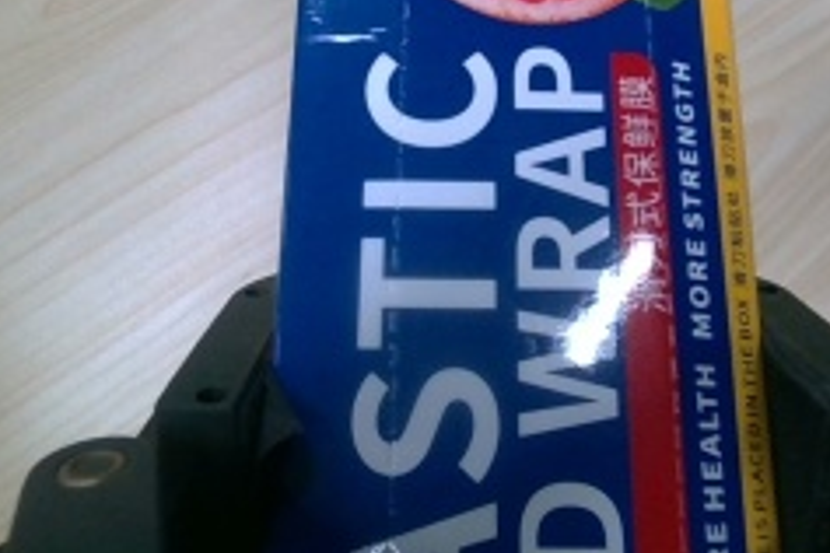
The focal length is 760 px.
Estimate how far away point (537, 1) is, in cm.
9.4
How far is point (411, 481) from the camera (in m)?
0.078
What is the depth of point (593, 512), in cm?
7.8
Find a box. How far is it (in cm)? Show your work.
Pixel: (513, 208)
Opposite edges: (281, 276), (754, 276)
Size in pixels = 754 - 281 = 473 px
Actual size ≈ 5.3 cm
Distance from the camera = focal length × actual size / size in pixels = 760 × 5.3 / 473 = 8.5 cm
